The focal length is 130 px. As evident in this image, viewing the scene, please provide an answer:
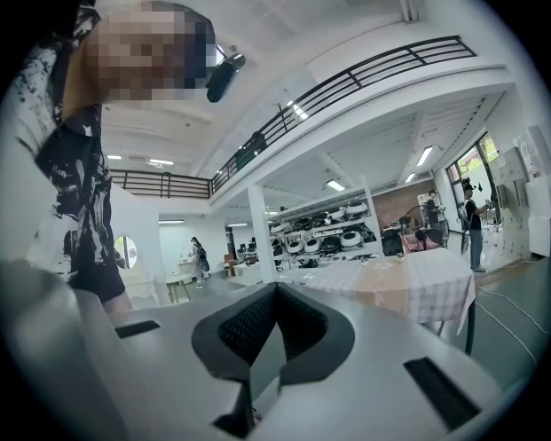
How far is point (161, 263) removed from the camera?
2181mm

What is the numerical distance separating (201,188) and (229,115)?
2882 millimetres

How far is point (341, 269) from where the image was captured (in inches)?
46.70

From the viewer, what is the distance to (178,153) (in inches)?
236.16

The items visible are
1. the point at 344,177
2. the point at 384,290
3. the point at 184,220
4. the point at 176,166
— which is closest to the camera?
the point at 384,290

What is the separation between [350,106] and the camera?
4.533ft

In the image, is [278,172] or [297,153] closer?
[297,153]

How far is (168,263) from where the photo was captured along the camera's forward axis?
4.169 m

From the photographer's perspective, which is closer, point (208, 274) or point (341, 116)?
point (341, 116)

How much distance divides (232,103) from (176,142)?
12.039 ft

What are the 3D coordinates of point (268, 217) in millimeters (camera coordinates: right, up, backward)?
(-150, 56, -2814)

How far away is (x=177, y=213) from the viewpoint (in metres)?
3.942

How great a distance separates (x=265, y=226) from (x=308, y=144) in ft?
6.022

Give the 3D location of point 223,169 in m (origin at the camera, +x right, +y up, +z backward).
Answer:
(-1.881, 1.811, -4.470)

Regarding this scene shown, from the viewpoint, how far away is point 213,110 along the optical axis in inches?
169.16

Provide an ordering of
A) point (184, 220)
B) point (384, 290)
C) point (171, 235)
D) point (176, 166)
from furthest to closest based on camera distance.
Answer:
1. point (176, 166)
2. point (184, 220)
3. point (171, 235)
4. point (384, 290)

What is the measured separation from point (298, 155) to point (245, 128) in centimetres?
398.3

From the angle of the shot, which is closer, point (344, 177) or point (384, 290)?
point (384, 290)

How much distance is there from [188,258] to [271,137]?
5.253 metres

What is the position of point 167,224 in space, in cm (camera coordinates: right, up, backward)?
(-421.6, -17.7, -441.9)

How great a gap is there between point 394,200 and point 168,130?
1094.3cm

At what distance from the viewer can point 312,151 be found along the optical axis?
2.033 meters

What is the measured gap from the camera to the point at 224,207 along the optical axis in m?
4.339
